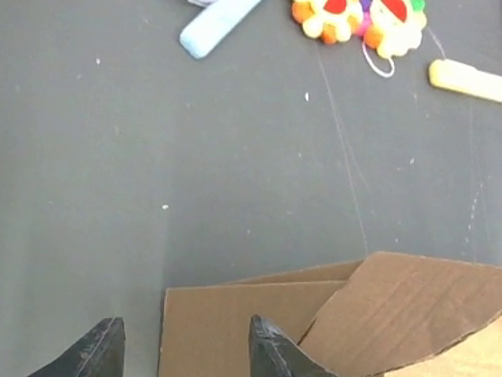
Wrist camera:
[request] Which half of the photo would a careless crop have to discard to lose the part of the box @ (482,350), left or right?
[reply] right
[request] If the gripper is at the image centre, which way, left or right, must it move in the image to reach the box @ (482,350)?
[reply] right
